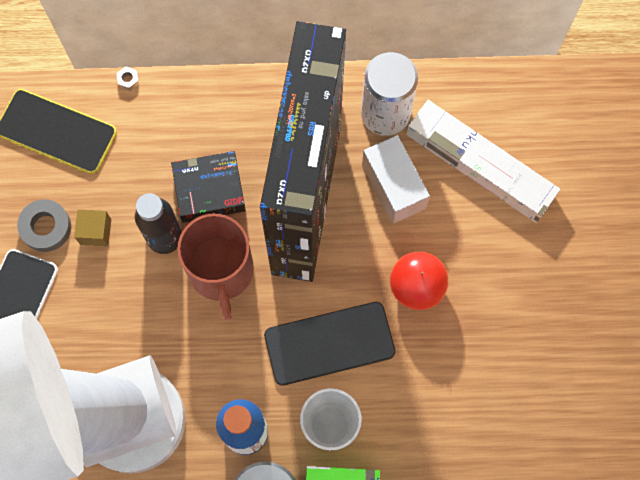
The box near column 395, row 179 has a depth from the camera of 1.4m.
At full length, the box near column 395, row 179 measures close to 0.1m.
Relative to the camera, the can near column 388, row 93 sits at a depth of 1.3m.
